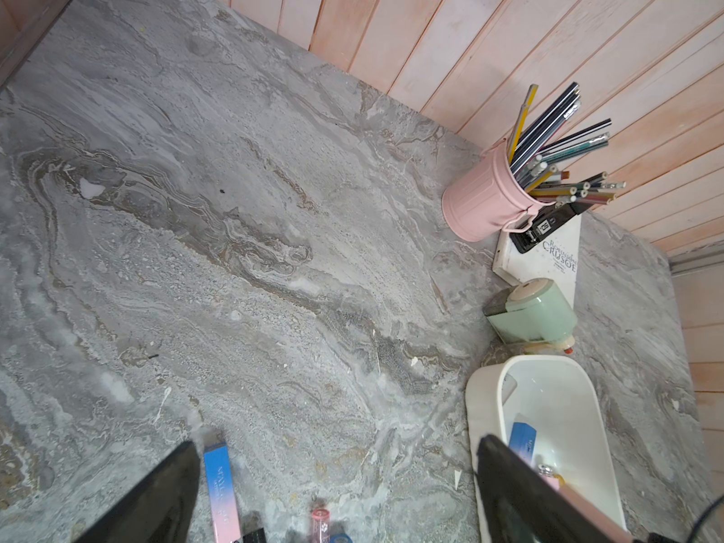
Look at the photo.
> How long would a straight line from point x=580, y=64 to point x=290, y=389 be?
(a) 35.0 inches
(b) 58.1 inches
(c) 21.1 inches
(d) 12.7 inches
c
> Tell me if point x=290, y=389 is nearer to the camera than 19 inches.
(a) Yes
(b) No
a
> Is point x=469, y=111 nearer than 43 inches to the camera or not?
(a) Yes
(b) No
a
